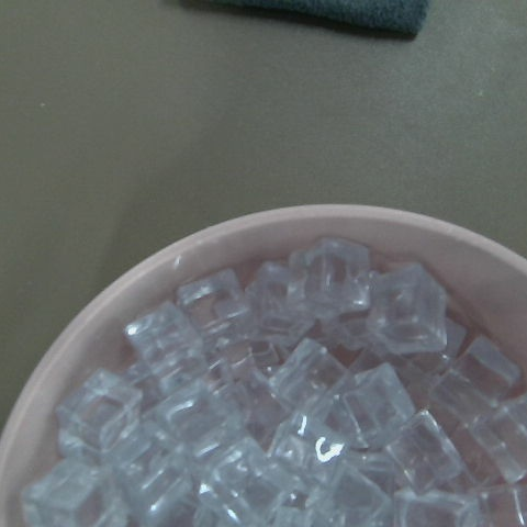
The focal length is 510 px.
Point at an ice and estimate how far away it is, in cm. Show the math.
Position in the image: (406, 313)
Edges: (405, 267), (407, 353)
Span in the image = √((407 − 405)² + (353 − 267)²) = 86 px
Physical span ≈ 3.2 cm
Depth = focal length × physical span ÷ span in the image = 510 × 3.2 ÷ 86 = 19.0 cm
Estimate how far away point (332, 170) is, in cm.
24.5
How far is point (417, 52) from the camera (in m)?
0.245
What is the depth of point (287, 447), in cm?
18.7
